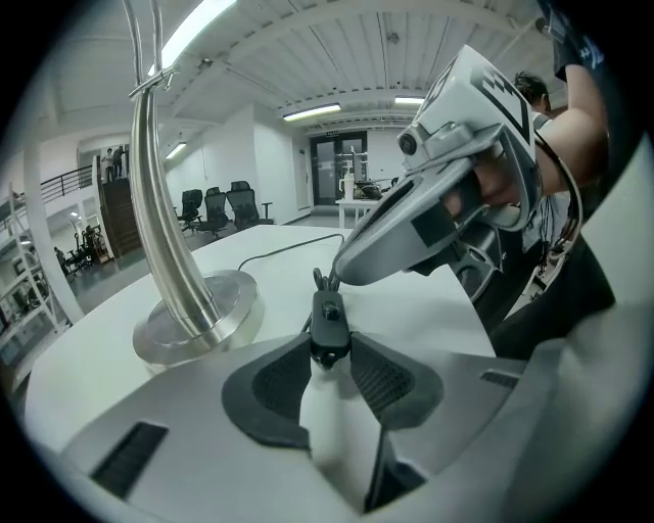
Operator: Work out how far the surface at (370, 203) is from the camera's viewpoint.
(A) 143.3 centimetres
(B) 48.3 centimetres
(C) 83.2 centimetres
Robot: (A) 143.3 centimetres
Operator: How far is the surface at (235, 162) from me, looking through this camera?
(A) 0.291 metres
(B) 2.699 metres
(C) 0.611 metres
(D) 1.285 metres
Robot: (B) 2.699 metres
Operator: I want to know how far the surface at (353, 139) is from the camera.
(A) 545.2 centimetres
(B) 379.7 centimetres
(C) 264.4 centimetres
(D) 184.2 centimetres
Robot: (B) 379.7 centimetres
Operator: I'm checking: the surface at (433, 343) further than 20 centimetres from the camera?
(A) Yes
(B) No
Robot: (B) No
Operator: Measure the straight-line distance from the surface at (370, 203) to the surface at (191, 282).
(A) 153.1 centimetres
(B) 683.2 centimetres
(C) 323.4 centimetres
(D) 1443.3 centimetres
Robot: (A) 153.1 centimetres
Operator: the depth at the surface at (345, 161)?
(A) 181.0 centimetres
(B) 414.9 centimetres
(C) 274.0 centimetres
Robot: (B) 414.9 centimetres
